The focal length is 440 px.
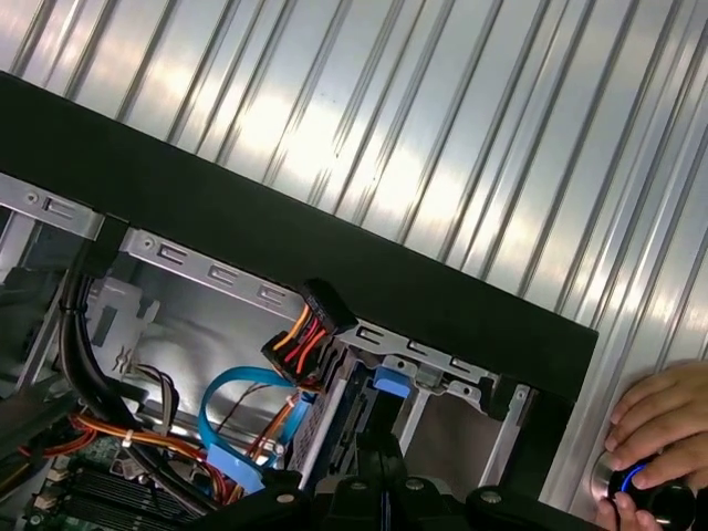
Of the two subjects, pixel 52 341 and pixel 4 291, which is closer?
pixel 52 341

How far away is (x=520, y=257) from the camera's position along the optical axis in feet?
1.286

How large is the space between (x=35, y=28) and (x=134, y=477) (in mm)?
344

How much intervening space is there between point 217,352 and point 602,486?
367 millimetres

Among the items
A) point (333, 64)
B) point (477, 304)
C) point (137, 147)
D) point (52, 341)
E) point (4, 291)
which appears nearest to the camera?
point (137, 147)

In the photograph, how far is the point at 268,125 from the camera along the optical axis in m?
0.357

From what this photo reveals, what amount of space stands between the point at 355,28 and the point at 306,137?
10.2cm

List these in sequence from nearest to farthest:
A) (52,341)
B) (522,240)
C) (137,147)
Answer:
(137,147), (52,341), (522,240)

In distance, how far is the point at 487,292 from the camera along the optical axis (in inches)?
7.81

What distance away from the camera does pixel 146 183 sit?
0.176 metres

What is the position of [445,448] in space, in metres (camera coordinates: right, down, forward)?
(0.062, 0.121, 0.296)

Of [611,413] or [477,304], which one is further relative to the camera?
[611,413]

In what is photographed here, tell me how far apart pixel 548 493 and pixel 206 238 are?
0.393 meters

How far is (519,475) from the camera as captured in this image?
0.202m

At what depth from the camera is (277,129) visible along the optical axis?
0.358 meters

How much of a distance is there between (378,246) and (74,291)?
14.3cm

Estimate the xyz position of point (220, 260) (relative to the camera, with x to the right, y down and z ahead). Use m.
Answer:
(-0.056, -0.004, 0.183)

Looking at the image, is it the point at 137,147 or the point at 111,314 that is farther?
the point at 111,314

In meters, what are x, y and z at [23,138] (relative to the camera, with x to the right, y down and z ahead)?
(-0.129, -0.051, 0.169)

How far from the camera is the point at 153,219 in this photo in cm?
17.7

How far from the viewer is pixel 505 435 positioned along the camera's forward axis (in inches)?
8.19

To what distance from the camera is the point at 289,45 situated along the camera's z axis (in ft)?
1.171

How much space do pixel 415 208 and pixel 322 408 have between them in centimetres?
20.5
